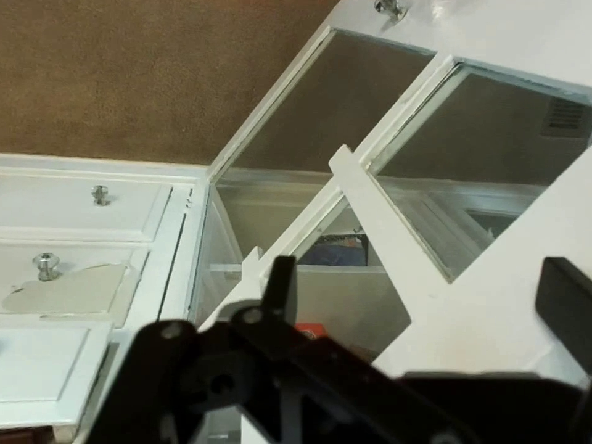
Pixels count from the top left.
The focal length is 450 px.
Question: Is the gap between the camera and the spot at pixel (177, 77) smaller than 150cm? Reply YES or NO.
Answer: YES

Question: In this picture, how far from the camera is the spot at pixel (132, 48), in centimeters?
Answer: 96cm

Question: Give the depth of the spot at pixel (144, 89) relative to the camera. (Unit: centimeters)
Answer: 100cm

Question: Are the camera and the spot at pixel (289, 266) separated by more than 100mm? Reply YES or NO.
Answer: YES

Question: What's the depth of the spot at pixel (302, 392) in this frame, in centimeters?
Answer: 9cm

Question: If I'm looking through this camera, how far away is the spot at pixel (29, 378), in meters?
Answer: 0.43m

